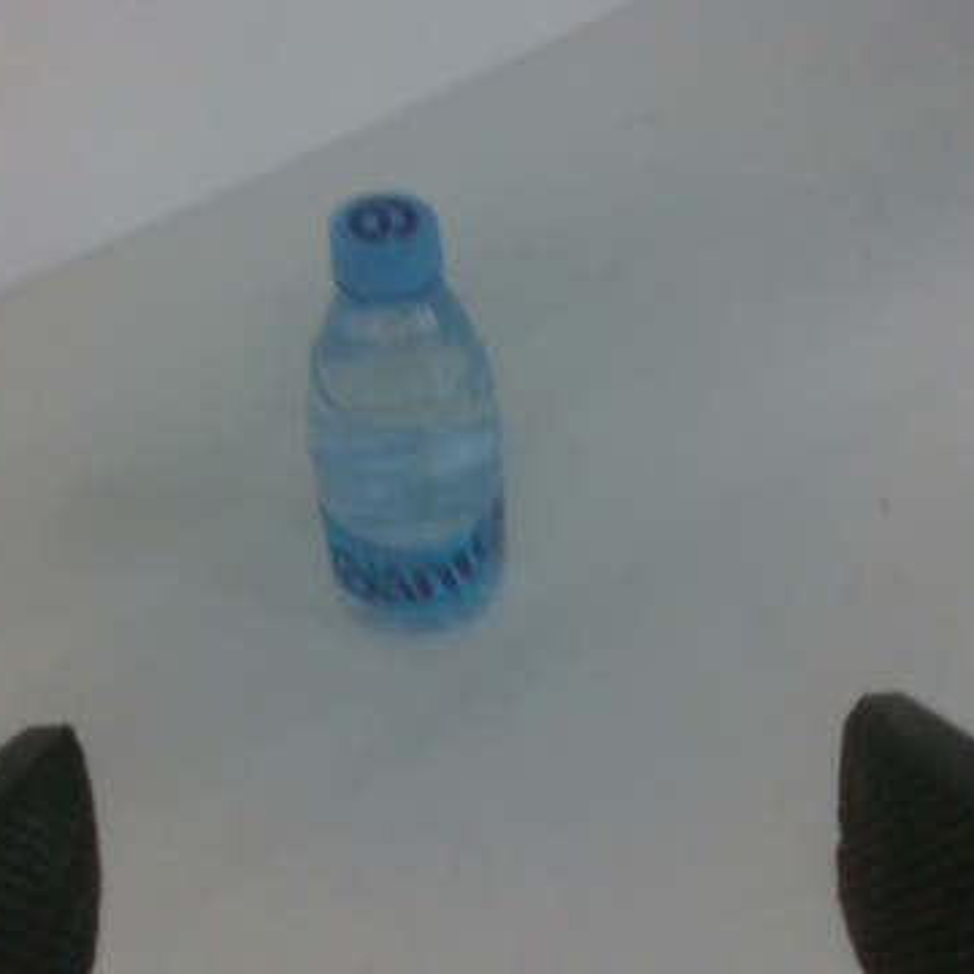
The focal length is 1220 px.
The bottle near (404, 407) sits 223 mm from the gripper's fingertips.
